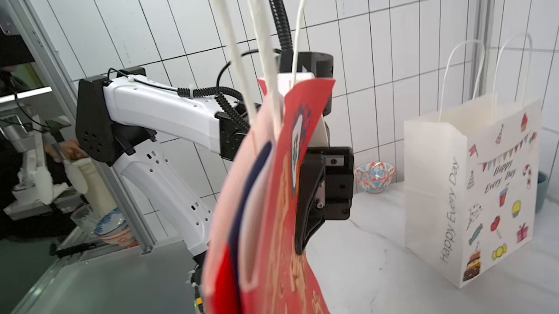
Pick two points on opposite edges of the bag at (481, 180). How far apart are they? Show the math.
Real size ≈ 23.3 cm
Edge pixels: (406, 182), (536, 180)
Apparent size = √((536 - 406)² + (182 - 180)²) = 130 px
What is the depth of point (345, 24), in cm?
68.2
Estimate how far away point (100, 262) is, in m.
0.772
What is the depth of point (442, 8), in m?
0.715
